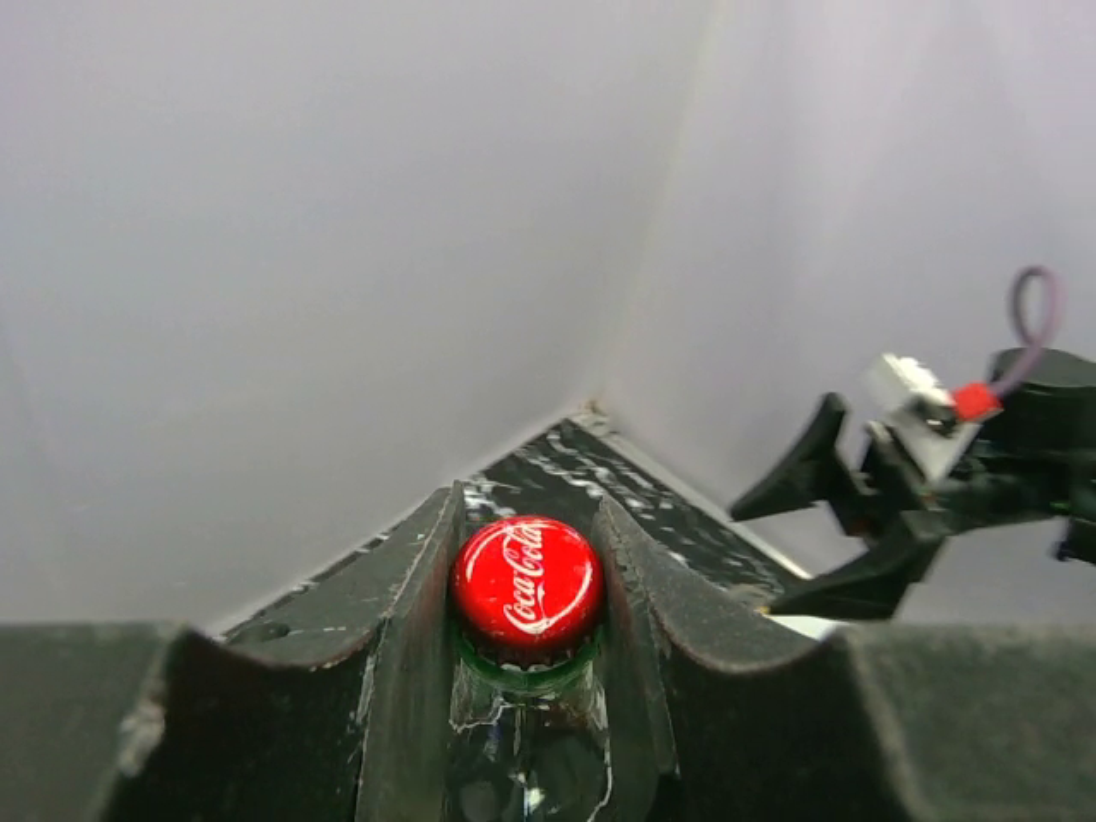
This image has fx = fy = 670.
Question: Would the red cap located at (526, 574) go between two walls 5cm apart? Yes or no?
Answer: yes

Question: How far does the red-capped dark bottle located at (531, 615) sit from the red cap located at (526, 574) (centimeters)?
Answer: Roughly 0.7cm in a straight line.

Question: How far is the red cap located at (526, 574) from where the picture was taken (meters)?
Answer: Maybe 0.115m.

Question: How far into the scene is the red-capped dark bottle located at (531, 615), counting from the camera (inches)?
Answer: It's 4.4in away.

